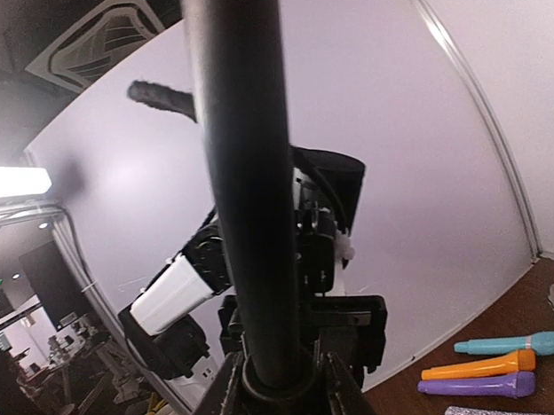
whats closer to the camera the surface at 363,248 or the surface at 469,369 -> The surface at 469,369, by the look of it.
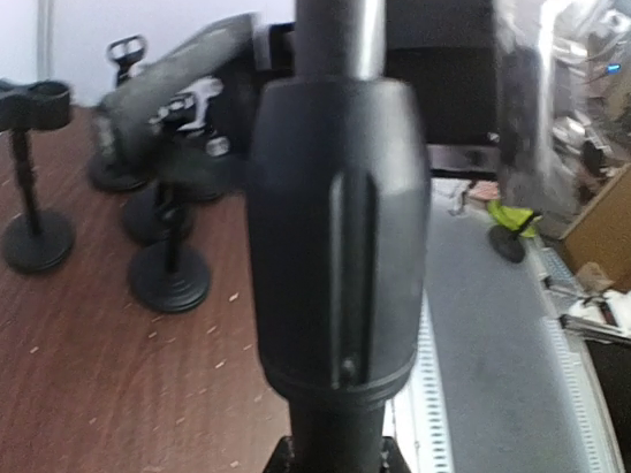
whats closer to the camera the surface at 457,38 or the surface at 30,379 -> The surface at 457,38, by the look of it.
